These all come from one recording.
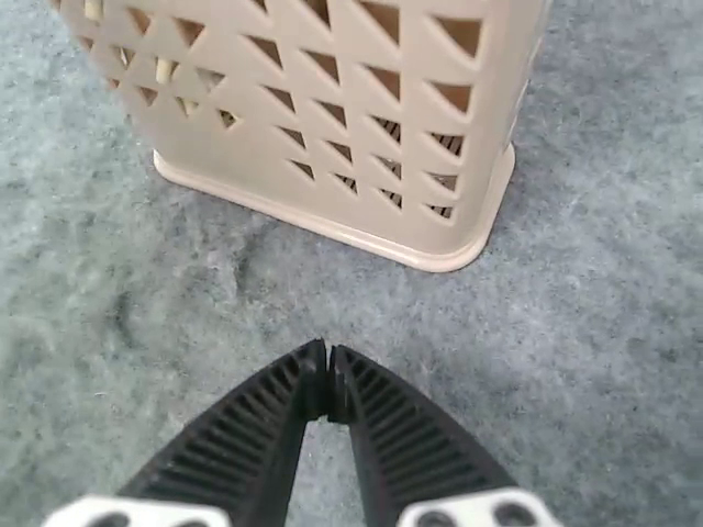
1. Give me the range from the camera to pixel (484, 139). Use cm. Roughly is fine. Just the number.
13
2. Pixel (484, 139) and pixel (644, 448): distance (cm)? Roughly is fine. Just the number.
11
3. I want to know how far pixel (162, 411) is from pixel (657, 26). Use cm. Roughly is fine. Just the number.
26
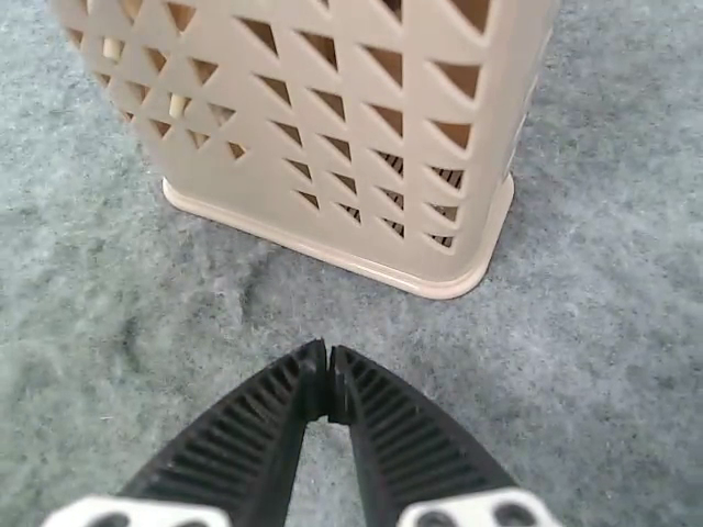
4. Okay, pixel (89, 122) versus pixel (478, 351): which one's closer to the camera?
pixel (478, 351)
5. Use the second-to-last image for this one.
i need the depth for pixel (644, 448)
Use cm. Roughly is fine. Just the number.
15
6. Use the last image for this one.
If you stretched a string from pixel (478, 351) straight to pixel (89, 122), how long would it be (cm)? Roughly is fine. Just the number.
21
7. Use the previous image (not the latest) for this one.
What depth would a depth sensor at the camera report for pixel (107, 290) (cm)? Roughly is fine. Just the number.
19
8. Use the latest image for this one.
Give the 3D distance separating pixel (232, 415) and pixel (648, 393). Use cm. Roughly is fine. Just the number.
14
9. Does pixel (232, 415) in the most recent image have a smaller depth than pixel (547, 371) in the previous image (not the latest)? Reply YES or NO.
YES.
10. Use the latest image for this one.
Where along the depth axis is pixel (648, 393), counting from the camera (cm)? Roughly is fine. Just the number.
16
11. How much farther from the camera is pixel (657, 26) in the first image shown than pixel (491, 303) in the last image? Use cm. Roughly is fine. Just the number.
4
